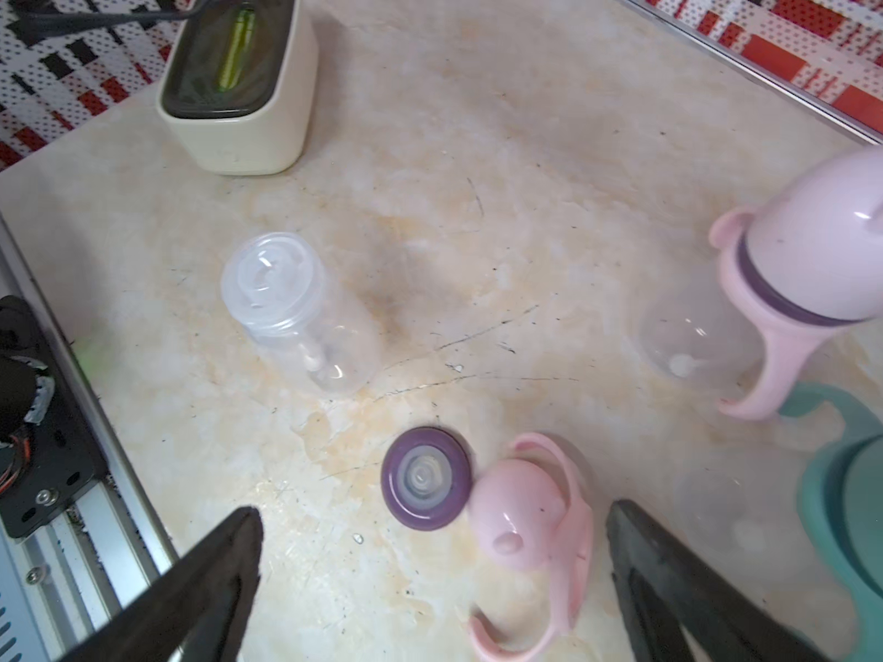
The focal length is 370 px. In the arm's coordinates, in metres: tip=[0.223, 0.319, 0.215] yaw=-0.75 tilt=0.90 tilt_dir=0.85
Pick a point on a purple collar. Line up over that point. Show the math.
Purple collar: pixel (425, 476)
Going straight down, the gripper lands at: (438, 520)
Gap right in the image: about -0.010 m
Gap up in the image: about 0.027 m
Image right, in the arm's axes = (cos(yaw), sin(yaw)) = (cos(-0.75), sin(-0.75)) = (0.732, -0.682)
Image up, in the arm's axes = (-sin(yaw), cos(yaw)) = (0.682, 0.732)
Move = gap right * image right + gap up * image up = -0.010 * (0.732, -0.682) + 0.027 * (0.682, 0.732) = (0.011, 0.027) m
Target = tip + move = (0.223, 0.319) + (0.011, 0.027) = (0.234, 0.346) m
Length of the move = sqrt(0.011^2 + 0.027^2) = 0.029 m
Lined up before the move (within 0.02 m)? 0.029 >= 0.02, so no
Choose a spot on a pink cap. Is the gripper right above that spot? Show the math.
Pink cap: pixel (522, 516)
Going straight down, the gripper lands at: (438, 520)
Gap right in the image: about 0.052 m
Gap up in the image: about 0.004 m
Image right, in the arm's axes = (cos(yaw), sin(yaw)) = (cos(-0.75), sin(-0.75)) = (0.732, -0.682)
Image up, in the arm's axes = (-sin(yaw), cos(yaw)) = (0.682, 0.732)
Move = gap right * image right + gap up * image up = 0.052 * (0.732, -0.682) + 0.004 * (0.682, 0.732) = (0.041, -0.033) m
Target = tip + move = (0.223, 0.319) + (0.041, -0.033) = (0.264, 0.286) m
Length of the move = sqrt(0.041^2 + (-0.033)^2) = 0.053 m
Lined up (within 0.02 m)? 0.053 >= 0.02, so no
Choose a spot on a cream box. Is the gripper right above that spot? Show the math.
Cream box: pixel (241, 143)
Going straight down, the gripper lands at: (438, 520)
Gap right in the image: about -0.188 m
Gap up in the image: about 0.298 m
Image right, in the arm's axes = (cos(yaw), sin(yaw)) = (cos(-0.75), sin(-0.75)) = (0.732, -0.682)
Image up, in the arm's axes = (-sin(yaw), cos(yaw)) = (0.682, 0.732)
Move = gap right * image right + gap up * image up = -0.188 * (0.732, -0.682) + 0.298 * (0.682, 0.732) = (0.066, 0.346) m
Target = tip + move = (0.223, 0.319) + (0.066, 0.346) = (0.289, 0.665) m
Length of the move = sqrt(0.066^2 + 0.346^2) = 0.352 m
Lined up (within 0.02 m)? 0.352 >= 0.02, so no
